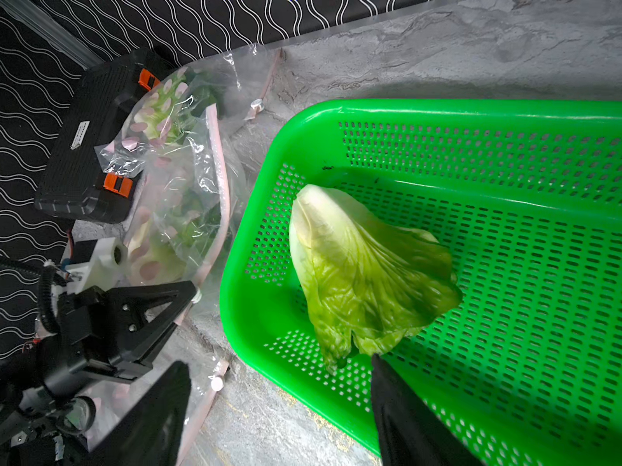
(1) Which way should the end effector shift to line up with the cabbage at column 376, row 275, left or right?
A) right
B) left
Solution: A)
(2) Along the approach direction, how far must the gripper still advance to reach the cabbage at column 376, row 275?
A) 0.125 m
B) 0.207 m
Solution: A)
